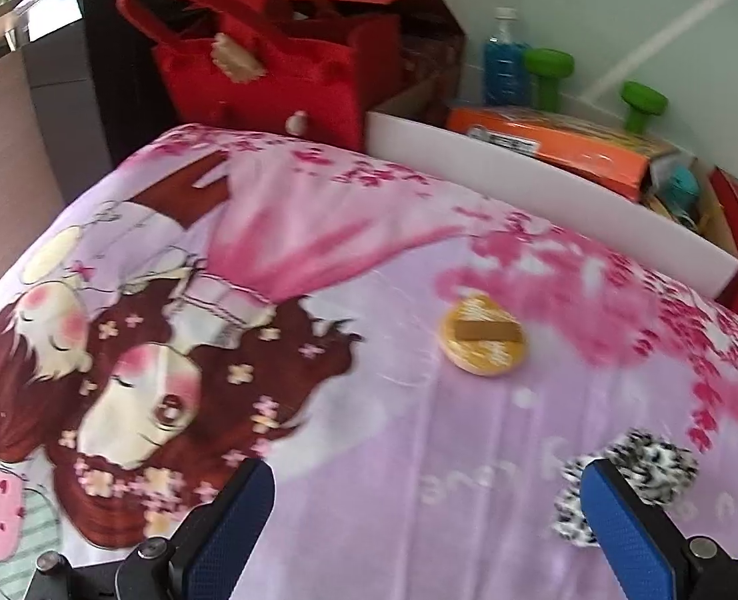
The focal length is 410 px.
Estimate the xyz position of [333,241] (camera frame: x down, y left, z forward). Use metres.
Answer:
(-0.044, 0.027, 0.303)

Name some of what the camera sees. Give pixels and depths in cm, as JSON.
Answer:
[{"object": "orange box", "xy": [560, 143], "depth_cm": 35.1}, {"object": "black-and-white scrunchie", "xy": [640, 475], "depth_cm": 14.1}, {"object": "round orange powder puff", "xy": [483, 337], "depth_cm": 22.6}, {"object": "white board", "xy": [547, 193], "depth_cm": 35.1}, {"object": "red handbag", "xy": [267, 57], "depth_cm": 36.6}]

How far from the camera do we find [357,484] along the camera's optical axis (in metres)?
0.18

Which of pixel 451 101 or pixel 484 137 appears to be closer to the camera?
pixel 484 137

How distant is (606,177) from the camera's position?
317 millimetres

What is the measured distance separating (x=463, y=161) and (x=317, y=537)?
34.3cm

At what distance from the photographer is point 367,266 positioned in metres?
0.28

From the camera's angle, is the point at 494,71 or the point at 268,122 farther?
the point at 494,71

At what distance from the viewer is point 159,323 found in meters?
0.24

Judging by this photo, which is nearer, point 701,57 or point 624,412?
point 624,412

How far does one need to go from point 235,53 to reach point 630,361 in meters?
0.46

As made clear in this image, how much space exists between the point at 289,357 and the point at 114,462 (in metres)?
0.12

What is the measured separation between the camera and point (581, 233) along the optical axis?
1.154 ft

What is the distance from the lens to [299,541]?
162 millimetres

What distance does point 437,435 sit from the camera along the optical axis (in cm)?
20.1

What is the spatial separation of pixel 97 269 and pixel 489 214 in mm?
319

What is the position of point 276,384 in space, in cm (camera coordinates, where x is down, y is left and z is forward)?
(4.5, 5.2, 22.0)

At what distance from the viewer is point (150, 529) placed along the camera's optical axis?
159mm
